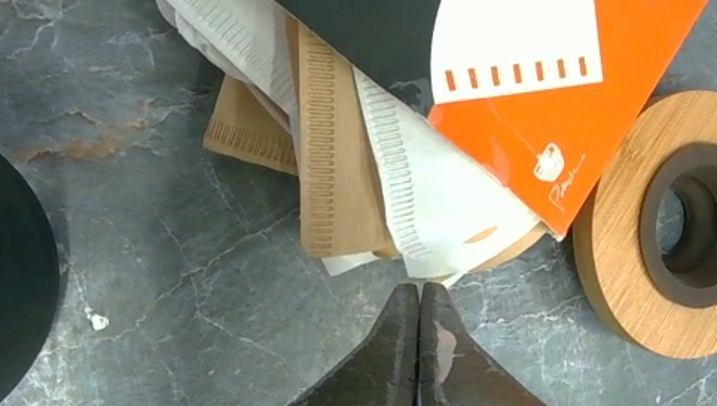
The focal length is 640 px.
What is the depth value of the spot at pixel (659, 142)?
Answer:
I'd say 217 millimeters.
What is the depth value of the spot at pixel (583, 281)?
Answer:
I'd say 221 millimeters.
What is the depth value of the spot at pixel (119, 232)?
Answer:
I'd say 190 millimeters.
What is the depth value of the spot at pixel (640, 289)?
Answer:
I'd say 218 millimeters.
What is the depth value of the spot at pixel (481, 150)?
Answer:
I'd say 164 millimeters.
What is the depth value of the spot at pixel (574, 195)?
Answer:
I'd say 174 millimeters.
